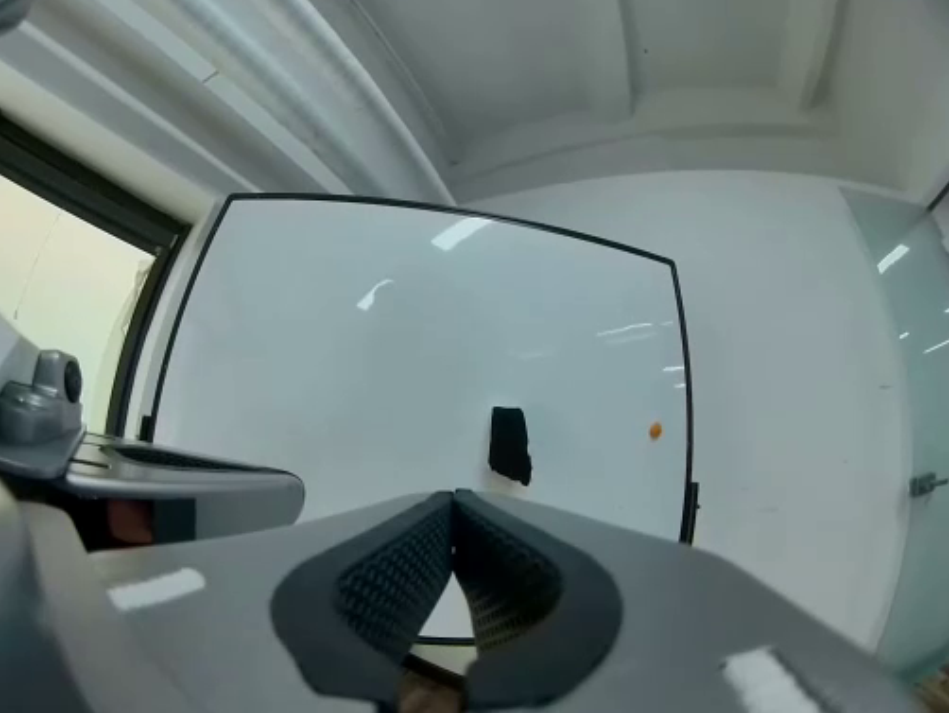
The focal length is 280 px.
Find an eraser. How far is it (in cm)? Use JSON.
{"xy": [507, 445], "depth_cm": 46.9}
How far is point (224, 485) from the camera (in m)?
0.090
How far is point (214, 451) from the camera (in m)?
0.427
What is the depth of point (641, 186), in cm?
129.2
